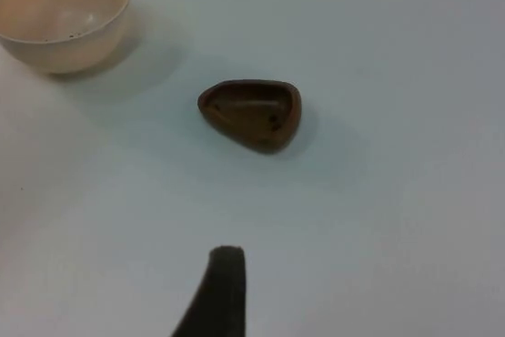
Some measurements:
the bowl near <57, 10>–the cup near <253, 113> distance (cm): 25.1
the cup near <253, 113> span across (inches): 3.5
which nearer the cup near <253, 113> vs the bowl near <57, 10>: cup
